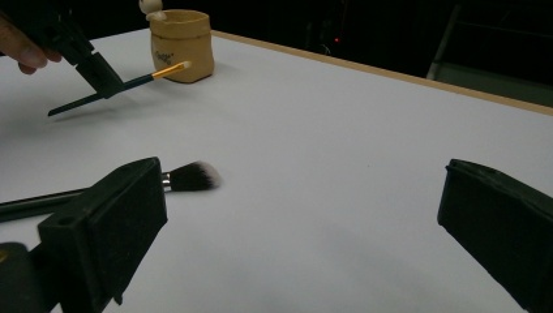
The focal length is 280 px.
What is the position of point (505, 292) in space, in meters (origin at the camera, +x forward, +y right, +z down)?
(0.155, 0.126, 0.075)

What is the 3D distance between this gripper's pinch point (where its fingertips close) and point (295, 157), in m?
0.141

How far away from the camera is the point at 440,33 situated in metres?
1.408

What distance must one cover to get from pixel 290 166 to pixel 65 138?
21.3 cm

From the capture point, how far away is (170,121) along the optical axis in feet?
0.969

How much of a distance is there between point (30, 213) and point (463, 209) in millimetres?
246

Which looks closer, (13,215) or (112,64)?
(13,215)

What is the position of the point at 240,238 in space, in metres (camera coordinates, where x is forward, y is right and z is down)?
(0.181, -0.023, 0.052)

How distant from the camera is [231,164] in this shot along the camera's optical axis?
0.241 meters

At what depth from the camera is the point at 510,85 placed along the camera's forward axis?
4.342 feet

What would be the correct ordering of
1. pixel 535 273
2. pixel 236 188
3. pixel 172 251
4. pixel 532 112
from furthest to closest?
pixel 532 112 > pixel 236 188 > pixel 172 251 > pixel 535 273

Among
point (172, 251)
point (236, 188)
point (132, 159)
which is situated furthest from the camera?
point (132, 159)

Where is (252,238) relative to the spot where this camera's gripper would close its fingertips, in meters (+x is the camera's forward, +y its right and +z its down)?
(0.069, -0.024, 0.046)

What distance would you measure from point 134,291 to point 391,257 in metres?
0.148

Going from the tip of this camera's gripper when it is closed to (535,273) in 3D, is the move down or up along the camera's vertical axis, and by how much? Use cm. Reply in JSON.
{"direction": "down", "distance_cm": 2.1}

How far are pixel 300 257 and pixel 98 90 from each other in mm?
254

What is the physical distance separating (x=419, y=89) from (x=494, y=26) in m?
1.278

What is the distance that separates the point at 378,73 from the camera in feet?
1.548

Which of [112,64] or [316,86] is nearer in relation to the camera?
[316,86]

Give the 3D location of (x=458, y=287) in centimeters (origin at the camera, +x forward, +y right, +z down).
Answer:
(15.7, 10.2, 7.3)

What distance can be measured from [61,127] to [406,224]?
0.325 meters

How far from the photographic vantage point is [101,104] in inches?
12.64

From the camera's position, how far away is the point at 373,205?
0.206 meters

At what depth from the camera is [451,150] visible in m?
0.265

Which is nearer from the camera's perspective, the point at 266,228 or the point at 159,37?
the point at 266,228

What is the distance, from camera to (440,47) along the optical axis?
139.3 cm

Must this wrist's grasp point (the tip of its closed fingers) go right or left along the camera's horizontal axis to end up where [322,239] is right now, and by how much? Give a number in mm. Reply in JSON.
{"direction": "right", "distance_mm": 21}
